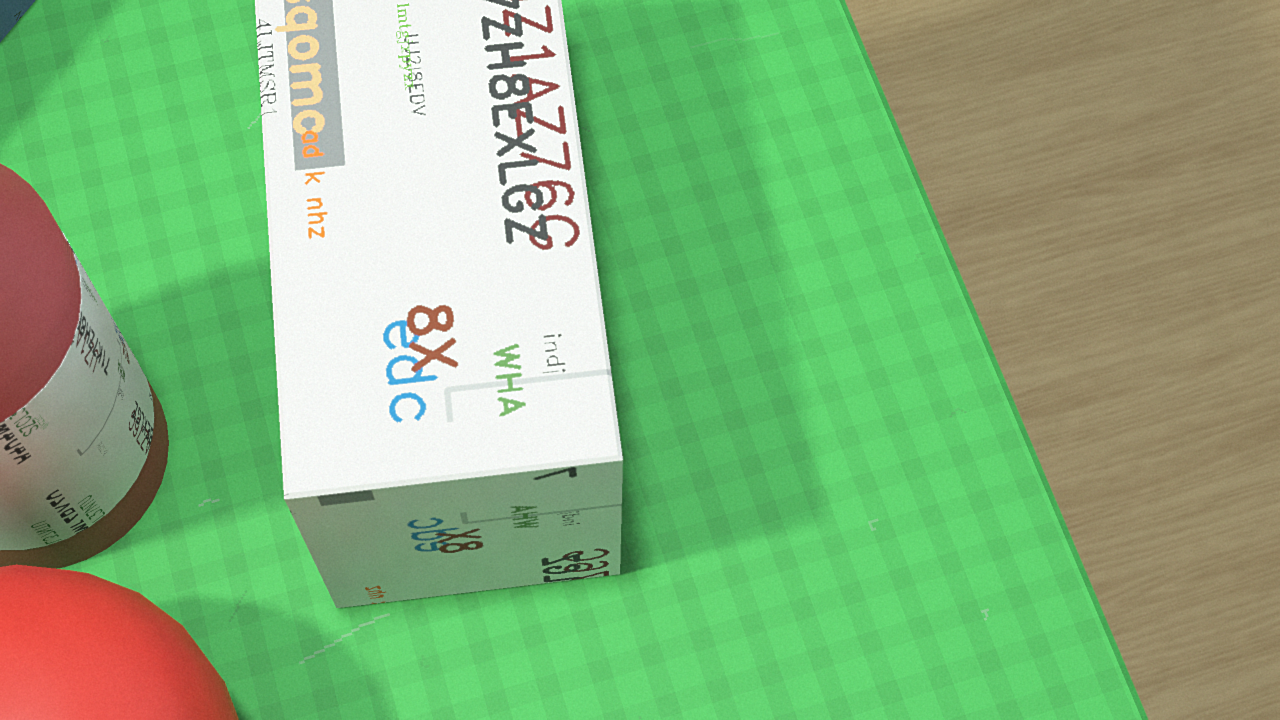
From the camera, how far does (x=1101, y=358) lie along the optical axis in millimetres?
1382

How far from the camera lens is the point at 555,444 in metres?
0.334

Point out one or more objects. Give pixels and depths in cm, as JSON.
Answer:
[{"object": "box", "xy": [435, 298], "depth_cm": 34.4}]

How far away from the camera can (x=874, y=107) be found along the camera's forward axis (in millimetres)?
444

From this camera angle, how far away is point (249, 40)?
1.471ft

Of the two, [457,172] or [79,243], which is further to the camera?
[79,243]

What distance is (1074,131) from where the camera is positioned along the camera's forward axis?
145.7cm

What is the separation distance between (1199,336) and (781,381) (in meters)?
1.046

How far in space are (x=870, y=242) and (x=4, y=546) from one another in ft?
0.649

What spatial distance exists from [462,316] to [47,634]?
9.0 centimetres

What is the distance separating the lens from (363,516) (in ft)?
1.126

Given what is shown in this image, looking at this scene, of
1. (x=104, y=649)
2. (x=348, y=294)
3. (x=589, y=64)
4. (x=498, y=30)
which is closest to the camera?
(x=104, y=649)

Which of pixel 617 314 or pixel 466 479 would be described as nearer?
pixel 466 479

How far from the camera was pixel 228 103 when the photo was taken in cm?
44.1

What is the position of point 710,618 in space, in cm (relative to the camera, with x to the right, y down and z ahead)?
(1.5, 5.4, 39.5)

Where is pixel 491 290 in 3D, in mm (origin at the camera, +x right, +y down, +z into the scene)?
(-27, -13, 345)

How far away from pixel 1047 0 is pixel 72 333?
127.4 centimetres

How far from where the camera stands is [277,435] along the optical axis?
409 mm
